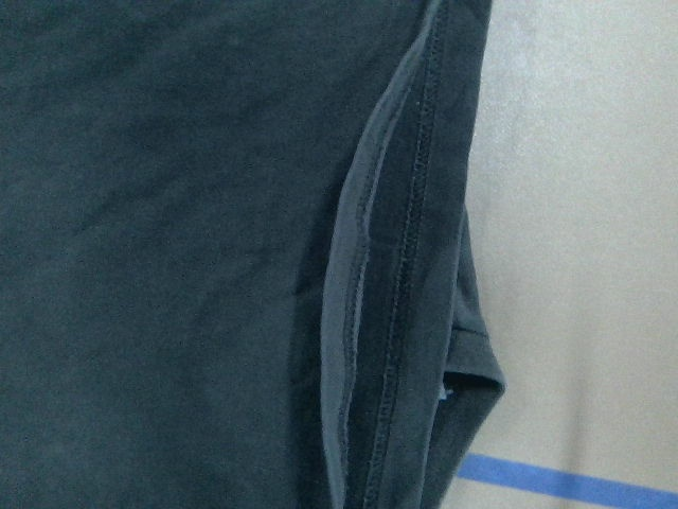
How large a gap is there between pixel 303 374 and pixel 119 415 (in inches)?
2.72

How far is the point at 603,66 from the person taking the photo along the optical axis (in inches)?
7.99

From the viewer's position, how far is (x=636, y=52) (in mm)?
204

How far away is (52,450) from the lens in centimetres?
17.9

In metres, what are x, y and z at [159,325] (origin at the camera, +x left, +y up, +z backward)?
(0.068, -0.027, -0.183)

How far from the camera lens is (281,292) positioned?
186mm

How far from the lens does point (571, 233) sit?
7.73 inches

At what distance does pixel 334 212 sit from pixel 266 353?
5.9 cm

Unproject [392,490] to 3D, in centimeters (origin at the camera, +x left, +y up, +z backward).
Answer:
(-1.9, -8.6, -17.7)

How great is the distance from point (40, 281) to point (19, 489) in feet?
0.250

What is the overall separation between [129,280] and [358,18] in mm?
137

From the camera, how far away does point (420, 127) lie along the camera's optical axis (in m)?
0.191

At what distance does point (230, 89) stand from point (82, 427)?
139 millimetres

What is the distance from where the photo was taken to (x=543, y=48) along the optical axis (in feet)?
0.666

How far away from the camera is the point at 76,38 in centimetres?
19.5

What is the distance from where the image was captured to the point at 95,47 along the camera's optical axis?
0.195 meters

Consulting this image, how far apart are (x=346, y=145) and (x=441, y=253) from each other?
5.5 cm

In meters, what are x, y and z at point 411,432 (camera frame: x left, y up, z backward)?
(-0.026, -0.065, -0.178)
